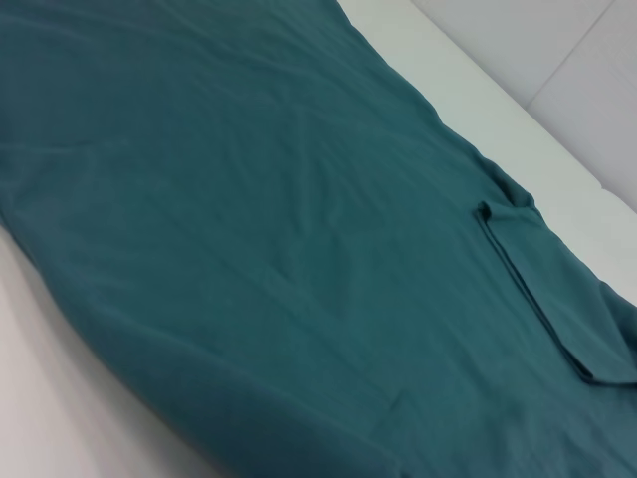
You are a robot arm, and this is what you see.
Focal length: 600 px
Question: Between point (x=592, y=448) and point (x=631, y=269), what's the distance (m)? Roughly is fine. Reply in plain English.
Answer: The segment joining point (x=592, y=448) and point (x=631, y=269) has a length of 0.38 m.

Question: Which is nearer in depth, point (x=631, y=269) or point (x=592, y=448)? Reply in plain English.
Answer: Of point (x=631, y=269) and point (x=592, y=448), nearest the camera position is point (x=592, y=448).

Question: How far into the scene is point (x=182, y=173), counting from the camera (m)? Roughly is fine. Reply in plain English.
Answer: The distance from the camera to point (x=182, y=173) is 0.34 m.

